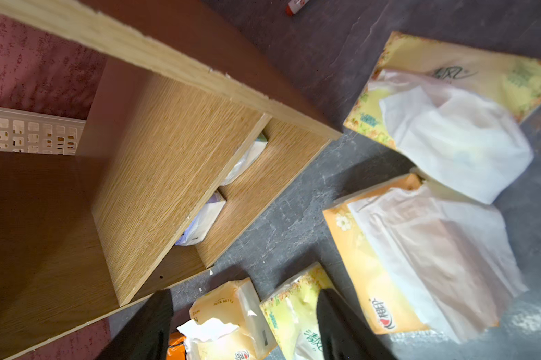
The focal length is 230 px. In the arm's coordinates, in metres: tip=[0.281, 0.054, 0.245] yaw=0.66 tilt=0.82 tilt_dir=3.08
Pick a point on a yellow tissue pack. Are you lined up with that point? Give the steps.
Yellow tissue pack: pixel (469, 75)
Where the gripper would land if it went straight down: (353, 233)
Error right in the image ≈ 0.087 m
Error up in the image ≈ 0.125 m
Image right, in the arm's axes = (cos(yaw), sin(yaw)) = (cos(0.66), sin(0.66)) = (0.790, 0.613)
Image up, in the arm's axes = (-sin(yaw), cos(yaw)) = (-0.613, 0.790)
Move = error right * image right + error up * image up = 0.087 * (0.790, 0.613) + 0.125 * (-0.613, 0.790) = (-0.008, 0.152) m
New position = tip + move = (0.281, 0.054) + (-0.008, 0.152) = (0.273, 0.206) m
Distance to move = sqrt((-0.008)^2 + 0.152^2) = 0.152 m
Lined up (within 0.02 m)? 0.152 >= 0.02, so no
